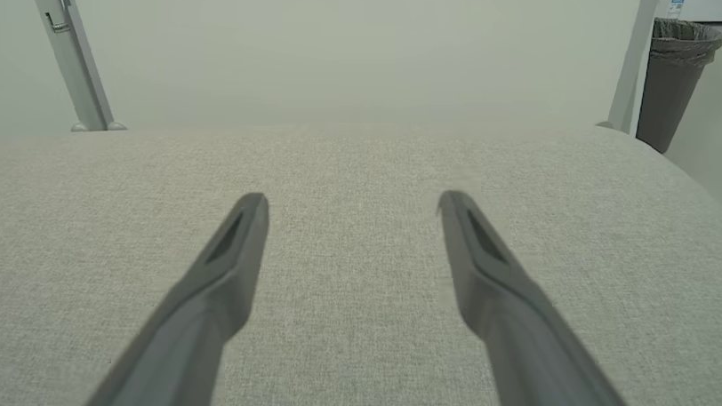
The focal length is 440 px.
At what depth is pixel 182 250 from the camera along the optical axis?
29.4 centimetres

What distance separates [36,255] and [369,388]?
0.24m

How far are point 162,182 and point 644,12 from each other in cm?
73.6

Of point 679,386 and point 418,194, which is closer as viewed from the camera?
point 679,386

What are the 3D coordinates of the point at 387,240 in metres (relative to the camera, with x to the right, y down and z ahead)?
(0.018, 0.025, 0.305)

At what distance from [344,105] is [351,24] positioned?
141 mm

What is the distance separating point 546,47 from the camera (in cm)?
70.5

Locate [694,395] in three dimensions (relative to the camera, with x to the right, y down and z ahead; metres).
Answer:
(0.161, 0.093, 0.220)

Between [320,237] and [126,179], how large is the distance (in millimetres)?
194

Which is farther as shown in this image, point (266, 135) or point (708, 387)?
point (266, 135)

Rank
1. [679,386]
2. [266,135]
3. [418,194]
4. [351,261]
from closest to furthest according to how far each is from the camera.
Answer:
[679,386] < [351,261] < [418,194] < [266,135]

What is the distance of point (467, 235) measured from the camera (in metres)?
0.09

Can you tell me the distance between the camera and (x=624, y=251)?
11.94 inches

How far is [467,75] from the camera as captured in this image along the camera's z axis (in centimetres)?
73.5

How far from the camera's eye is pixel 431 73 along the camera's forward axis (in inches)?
28.86

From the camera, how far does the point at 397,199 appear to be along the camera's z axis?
1.132 feet

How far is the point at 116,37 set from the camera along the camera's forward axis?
0.70 m

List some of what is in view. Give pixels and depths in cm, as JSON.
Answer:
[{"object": "dark bin", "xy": [677, 77], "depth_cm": 103.7}]
